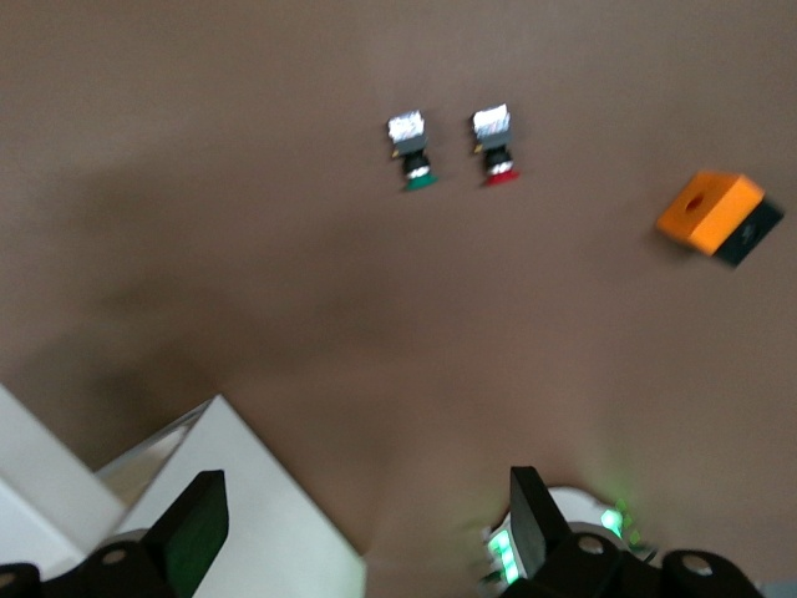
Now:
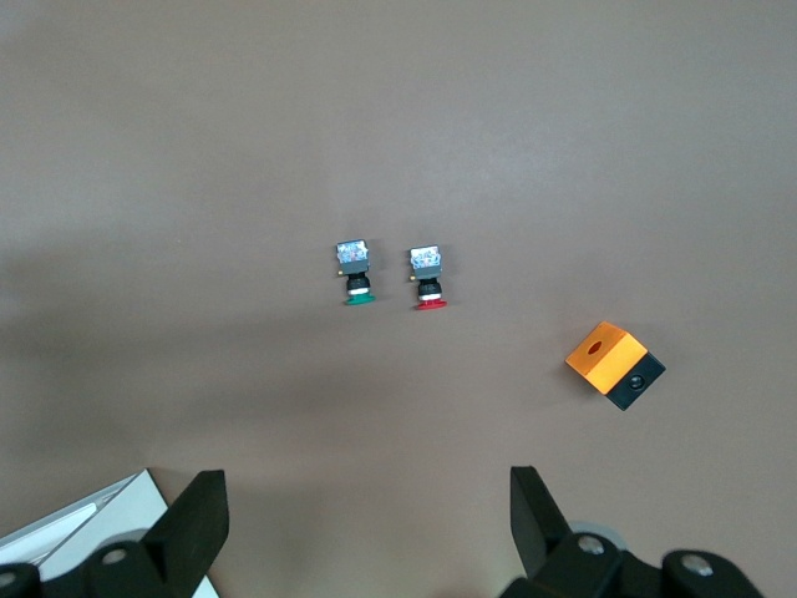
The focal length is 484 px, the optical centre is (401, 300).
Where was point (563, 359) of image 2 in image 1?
[654, 221]
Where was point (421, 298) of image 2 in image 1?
[489, 172]
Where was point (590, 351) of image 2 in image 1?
[689, 208]
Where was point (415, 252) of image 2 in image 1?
[479, 117]
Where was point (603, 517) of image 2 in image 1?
[698, 386]
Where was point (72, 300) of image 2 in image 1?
[108, 227]
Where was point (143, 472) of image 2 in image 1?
[218, 396]
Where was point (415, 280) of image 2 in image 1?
[480, 152]
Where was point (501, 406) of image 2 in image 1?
[585, 283]
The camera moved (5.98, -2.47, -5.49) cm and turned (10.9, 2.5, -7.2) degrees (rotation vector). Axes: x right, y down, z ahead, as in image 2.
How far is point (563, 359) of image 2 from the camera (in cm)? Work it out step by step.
Same point in image 1: (654, 221)
Lens distortion: small
Corrected for the turn = (654, 221) rotated by (-10.9, -2.5, 7.2) degrees = (628, 344)
Shift in x = 628 - 563 = 65 px
Pixels from centre = 628 - 401 = 227 px
Depth = (focal length × move right - pixels from centre × move ahead) / shift = (484 × 5.98 - 227 × (-5.49)) / 65 = (2894.32 - (-1246.23)) / 65 = 4140.55 / 65 = 63.7 cm
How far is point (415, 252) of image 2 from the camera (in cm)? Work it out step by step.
Same point in image 1: (479, 117)
Lens distortion: small
Corrected for the turn = (479, 117) rotated by (-10.9, -2.5, 7.2) degrees = (470, 226)
Shift in x = 470 - 415 = 55 px
Pixels from centre = 470 - 401 = 69 px
Depth = (focal length × move right - pixels from centre × move ahead) / shift = (484 × 5.98 - 69 × (-5.49)) / 55 = (2894.32 - (-378.81)) / 55 = 3273.13 / 55 = 59.5 cm
